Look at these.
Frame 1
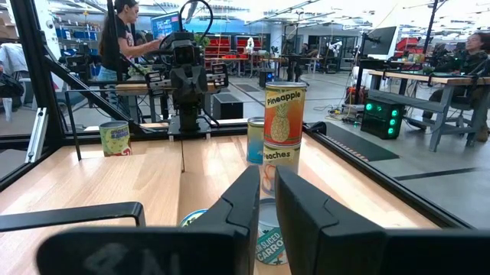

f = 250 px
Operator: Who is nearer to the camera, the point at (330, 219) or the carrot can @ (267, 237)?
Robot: the point at (330, 219)
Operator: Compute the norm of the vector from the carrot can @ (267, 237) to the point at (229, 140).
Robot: 18.2 inches
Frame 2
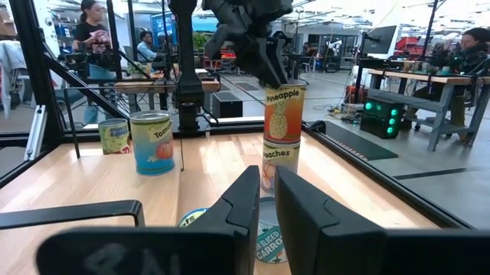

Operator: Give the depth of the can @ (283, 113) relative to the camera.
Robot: 14.4 inches
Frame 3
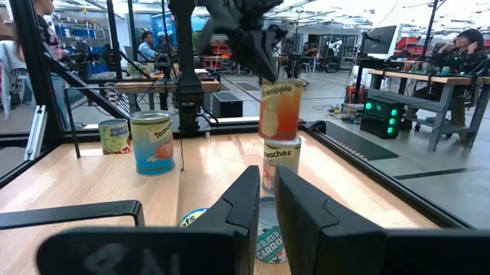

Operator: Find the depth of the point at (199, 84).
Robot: 27.8 inches
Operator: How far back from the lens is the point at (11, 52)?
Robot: 114.8 inches
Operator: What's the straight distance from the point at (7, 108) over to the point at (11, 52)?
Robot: 26.6 inches
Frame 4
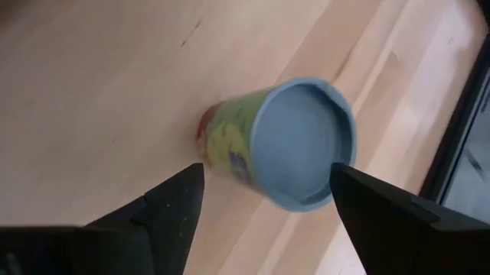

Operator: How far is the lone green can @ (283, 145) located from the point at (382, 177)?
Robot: 8.4 inches
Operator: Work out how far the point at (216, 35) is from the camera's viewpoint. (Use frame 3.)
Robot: 13.4 inches
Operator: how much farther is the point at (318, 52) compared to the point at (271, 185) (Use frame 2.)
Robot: 169.4 inches
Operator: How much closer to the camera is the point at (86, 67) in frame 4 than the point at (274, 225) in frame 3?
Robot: 5.0 inches
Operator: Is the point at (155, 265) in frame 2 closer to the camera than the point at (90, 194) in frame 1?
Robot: yes
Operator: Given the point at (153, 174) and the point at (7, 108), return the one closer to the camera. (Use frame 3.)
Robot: the point at (153, 174)
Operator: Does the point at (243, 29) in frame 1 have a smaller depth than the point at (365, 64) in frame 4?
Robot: no
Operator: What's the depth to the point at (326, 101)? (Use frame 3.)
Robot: 162.2 inches
